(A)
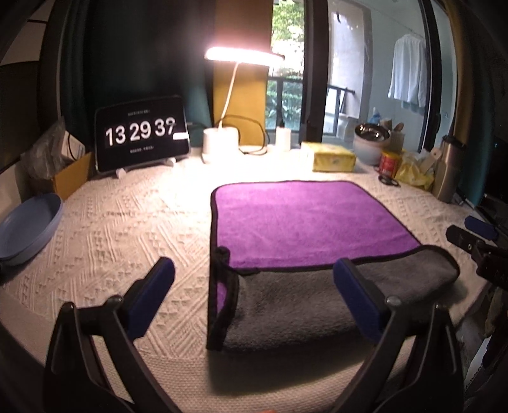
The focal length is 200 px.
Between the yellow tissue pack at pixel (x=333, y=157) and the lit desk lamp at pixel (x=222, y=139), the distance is 27.5 cm.
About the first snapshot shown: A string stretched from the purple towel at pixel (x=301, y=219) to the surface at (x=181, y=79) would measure 45.7 cm.
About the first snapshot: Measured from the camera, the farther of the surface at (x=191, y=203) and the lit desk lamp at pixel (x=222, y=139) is the lit desk lamp at pixel (x=222, y=139).
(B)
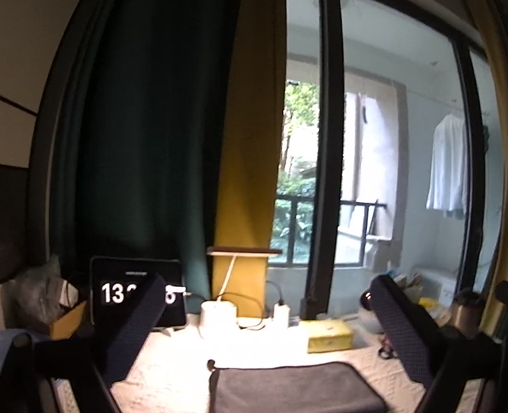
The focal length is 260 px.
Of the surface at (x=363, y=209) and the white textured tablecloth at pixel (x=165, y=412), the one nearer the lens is the white textured tablecloth at pixel (x=165, y=412).
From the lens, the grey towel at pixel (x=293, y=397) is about 37.6 cm away.
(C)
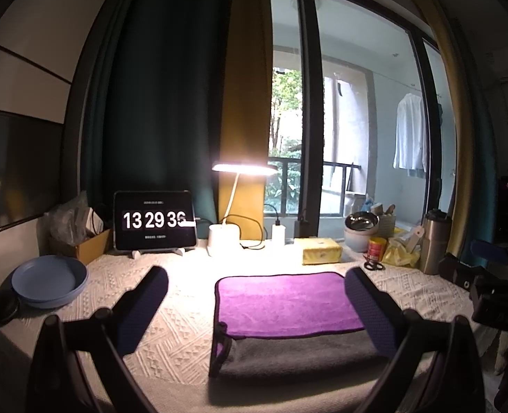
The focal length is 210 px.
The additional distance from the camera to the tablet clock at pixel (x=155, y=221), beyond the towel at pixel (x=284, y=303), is 20.5 cm.
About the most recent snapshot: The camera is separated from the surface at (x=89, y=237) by 41.8 cm.
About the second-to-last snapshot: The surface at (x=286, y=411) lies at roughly 33.2 cm from the camera.
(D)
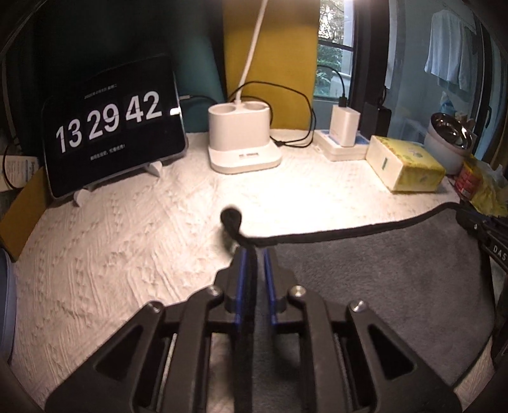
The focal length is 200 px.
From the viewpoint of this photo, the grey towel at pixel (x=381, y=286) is 12.3 cm away.
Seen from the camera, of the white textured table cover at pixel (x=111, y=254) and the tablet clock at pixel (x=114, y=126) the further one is the tablet clock.
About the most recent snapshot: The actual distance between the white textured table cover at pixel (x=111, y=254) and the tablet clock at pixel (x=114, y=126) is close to 18.6 cm.
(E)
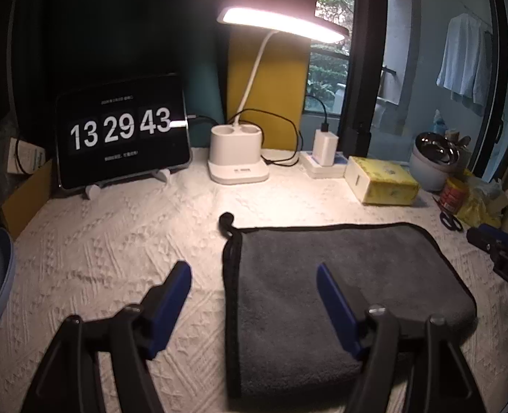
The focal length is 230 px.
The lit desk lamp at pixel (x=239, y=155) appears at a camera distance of 38.7 cm.
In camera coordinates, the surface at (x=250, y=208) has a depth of 31.5 cm.
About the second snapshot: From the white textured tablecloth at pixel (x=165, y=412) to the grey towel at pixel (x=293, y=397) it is 22.5 cm.
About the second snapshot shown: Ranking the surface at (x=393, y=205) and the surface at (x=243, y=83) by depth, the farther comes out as the surface at (x=393, y=205).
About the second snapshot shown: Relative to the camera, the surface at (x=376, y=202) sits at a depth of 220.2 cm.
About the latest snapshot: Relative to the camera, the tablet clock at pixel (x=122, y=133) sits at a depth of 32.1 cm.
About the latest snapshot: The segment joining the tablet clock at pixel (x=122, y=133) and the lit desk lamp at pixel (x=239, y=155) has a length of 21.2 cm.
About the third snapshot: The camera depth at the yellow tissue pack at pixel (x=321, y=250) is 54.5 cm.
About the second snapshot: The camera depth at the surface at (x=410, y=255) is 225.5 cm.
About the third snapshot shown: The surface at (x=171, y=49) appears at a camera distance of 51.1 cm.
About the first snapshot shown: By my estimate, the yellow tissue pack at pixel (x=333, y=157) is 41.8 cm from the camera.
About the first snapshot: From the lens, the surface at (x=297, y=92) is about 207.9 cm away.
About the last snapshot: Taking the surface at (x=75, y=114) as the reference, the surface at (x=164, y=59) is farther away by 4.8 cm.
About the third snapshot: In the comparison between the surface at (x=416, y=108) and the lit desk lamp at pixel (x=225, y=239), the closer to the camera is the lit desk lamp at pixel (x=225, y=239).
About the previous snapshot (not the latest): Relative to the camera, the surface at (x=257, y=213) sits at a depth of 19.8 cm.
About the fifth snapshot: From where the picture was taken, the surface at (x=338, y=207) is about 33.3 cm away.
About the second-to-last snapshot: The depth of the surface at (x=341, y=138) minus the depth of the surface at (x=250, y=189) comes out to 3.7 cm.
